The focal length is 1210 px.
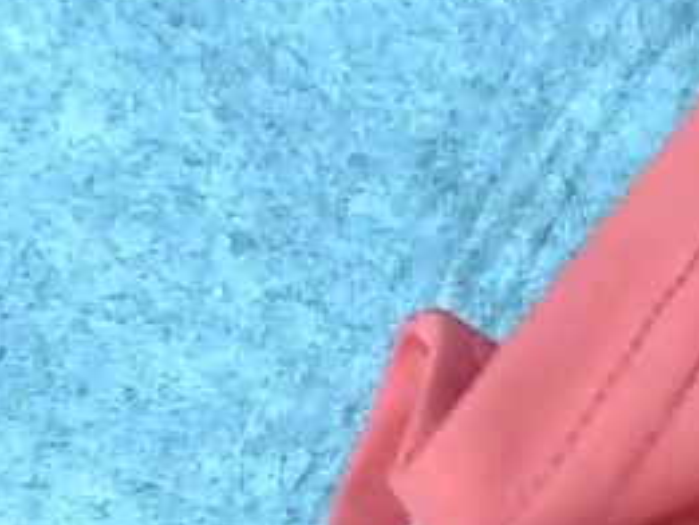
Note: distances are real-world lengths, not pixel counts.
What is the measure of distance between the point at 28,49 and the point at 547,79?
0.085 meters

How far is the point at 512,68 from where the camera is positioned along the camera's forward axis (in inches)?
7.74

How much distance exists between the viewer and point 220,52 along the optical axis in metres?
0.206

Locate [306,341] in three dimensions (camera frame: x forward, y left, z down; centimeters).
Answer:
(20.7, 0.7, 1.3)

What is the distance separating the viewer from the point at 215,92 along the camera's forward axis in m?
0.207

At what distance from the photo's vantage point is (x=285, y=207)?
0.677ft

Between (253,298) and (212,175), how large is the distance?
21mm

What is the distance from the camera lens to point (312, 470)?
20.9cm

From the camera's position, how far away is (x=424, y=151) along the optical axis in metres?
0.201

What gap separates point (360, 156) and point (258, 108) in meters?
0.018

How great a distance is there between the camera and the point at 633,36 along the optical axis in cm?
19.3

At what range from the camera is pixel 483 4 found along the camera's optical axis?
0.197 metres

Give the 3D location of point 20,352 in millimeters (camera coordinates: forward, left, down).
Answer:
(217, 56, 16)

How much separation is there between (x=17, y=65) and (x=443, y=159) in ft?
0.235

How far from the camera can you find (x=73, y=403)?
8.52 inches

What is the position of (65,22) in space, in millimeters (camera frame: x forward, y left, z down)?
(211, 45, -38)

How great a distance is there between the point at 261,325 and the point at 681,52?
8.2cm
